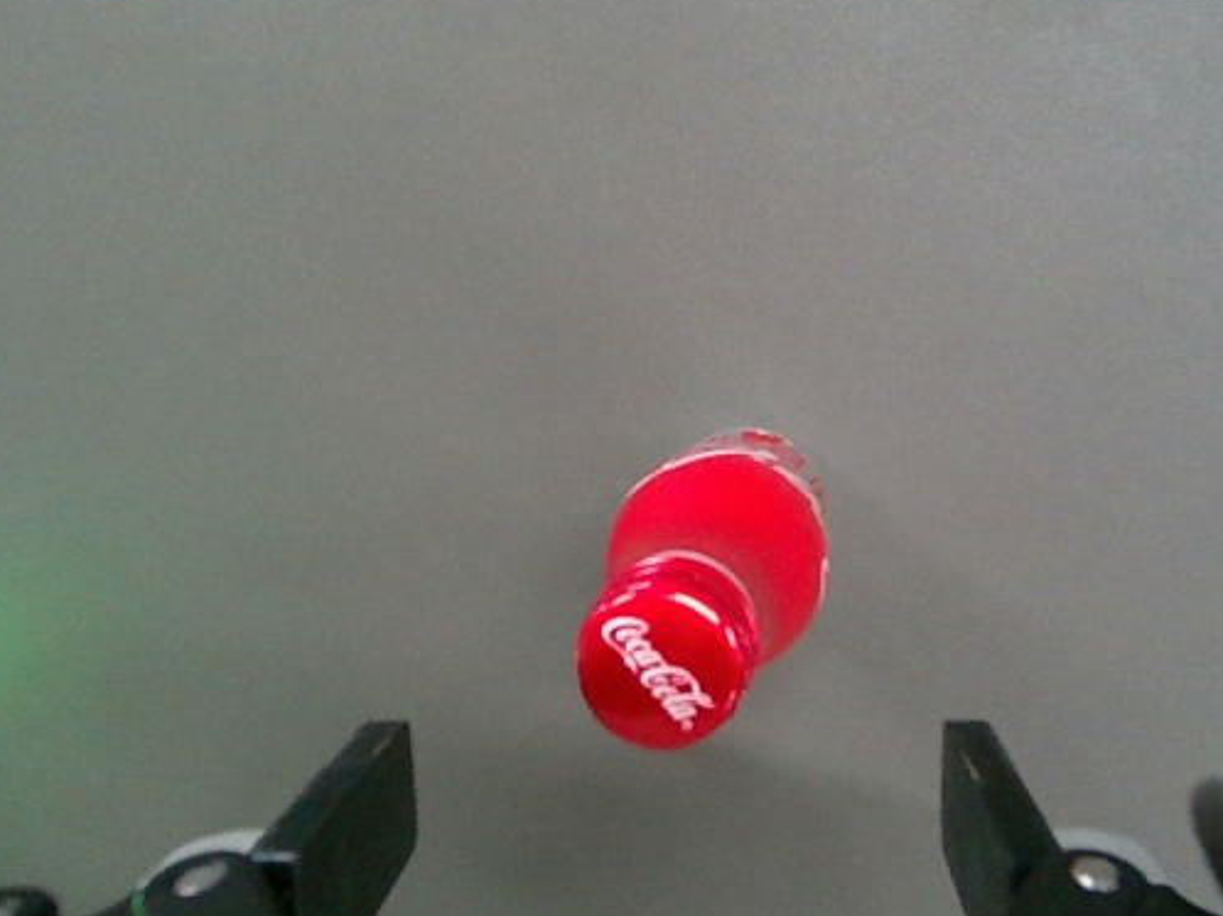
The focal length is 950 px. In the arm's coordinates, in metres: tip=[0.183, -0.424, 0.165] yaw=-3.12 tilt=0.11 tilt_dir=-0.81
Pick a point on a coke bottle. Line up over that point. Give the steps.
Coke bottle: pixel (696, 612)
Where the gripper would land: (740, 545)
Error right in the image ≈ 0.009 m, ignoring height (the point only appears left of the landing spot because of the viewpoint)
Error up in the image ≈ 0.028 m, ignoring height (the point only appears below the landing spot because of the viewpoint)
Image right, in the arm's axes = (cos(yaw), sin(yaw)) = (cos(-3.12), sin(-3.12)) = (-1.000, -0.022)
Image up, in the arm's axes = (-sin(yaw), cos(yaw)) = (0.022, -1.000)
Move = error right * image right + error up * image up = 0.009 * (-1.000, -0.022) + 0.028 * (0.022, -1.000) = (-0.008, -0.028) m
Target = tip + move = (0.183, -0.424) + (-0.008, -0.028) = (0.175, -0.452) m
Length of the move = sqrt((-0.008)^2 + (-0.028)^2) = 0.029 m
Lined up before moving (within 0.02 m)? 0.029 >= 0.02, so no
